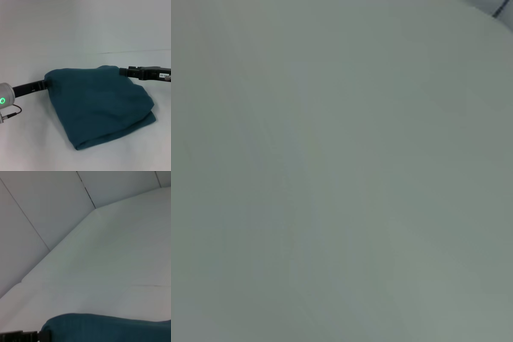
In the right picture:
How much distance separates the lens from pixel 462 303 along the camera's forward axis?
20.21 inches

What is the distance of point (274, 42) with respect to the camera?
2.136ft

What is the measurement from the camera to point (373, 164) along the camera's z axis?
588 millimetres

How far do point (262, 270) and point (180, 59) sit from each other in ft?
0.538

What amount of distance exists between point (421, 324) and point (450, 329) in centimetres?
2.2

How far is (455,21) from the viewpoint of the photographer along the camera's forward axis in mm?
1028

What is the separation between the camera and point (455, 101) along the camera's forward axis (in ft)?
2.625

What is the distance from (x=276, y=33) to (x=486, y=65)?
1.127 ft

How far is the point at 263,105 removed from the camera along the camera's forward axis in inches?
21.96

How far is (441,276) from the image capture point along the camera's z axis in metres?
0.525

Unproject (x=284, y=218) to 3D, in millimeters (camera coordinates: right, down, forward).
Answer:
(-26, 21, 466)

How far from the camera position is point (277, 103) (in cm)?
57.0

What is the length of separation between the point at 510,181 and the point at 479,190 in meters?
0.063

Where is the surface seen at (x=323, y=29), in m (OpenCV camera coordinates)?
(-0.013, -0.098, 0.737)

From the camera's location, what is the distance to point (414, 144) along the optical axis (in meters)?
0.664

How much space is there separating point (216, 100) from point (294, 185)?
0.062 m

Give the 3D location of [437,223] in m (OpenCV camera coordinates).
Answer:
(0.052, 0.029, 0.579)
